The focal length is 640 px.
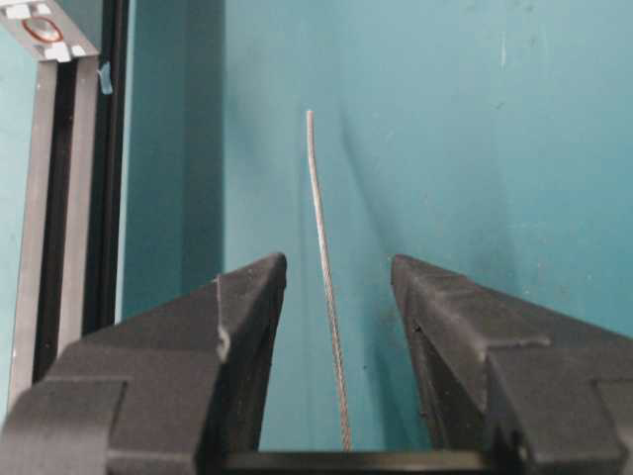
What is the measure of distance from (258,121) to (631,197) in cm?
12.1

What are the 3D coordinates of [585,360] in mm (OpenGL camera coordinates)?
(34, -14, -80)

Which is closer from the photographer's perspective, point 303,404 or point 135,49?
point 303,404

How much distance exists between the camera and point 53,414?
0.071 meters

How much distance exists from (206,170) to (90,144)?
44mm

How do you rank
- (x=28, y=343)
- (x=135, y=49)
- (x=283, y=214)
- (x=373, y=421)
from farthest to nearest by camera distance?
(x=135, y=49) → (x=283, y=214) → (x=373, y=421) → (x=28, y=343)

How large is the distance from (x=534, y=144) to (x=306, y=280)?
0.277ft

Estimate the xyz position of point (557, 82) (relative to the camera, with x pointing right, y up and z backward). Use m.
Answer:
(0.080, 0.053, -0.209)

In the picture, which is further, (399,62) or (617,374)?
(399,62)

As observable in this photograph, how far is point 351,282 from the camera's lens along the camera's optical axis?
7.89 inches

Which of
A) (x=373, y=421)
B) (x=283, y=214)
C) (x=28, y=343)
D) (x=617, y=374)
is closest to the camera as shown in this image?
(x=617, y=374)

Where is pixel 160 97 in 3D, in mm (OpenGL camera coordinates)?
(-53, 52, -226)

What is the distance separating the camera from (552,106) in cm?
20.7

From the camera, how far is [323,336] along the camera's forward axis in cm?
19.7

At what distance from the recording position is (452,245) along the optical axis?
0.199 metres

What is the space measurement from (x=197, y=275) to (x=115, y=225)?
31mm

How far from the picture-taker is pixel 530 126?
206mm

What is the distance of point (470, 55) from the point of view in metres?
0.215

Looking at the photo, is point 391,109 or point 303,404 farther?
point 391,109

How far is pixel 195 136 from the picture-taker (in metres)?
0.220

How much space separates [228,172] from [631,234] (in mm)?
128

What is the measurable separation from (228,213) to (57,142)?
5.6 centimetres

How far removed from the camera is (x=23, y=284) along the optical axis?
0.172 m
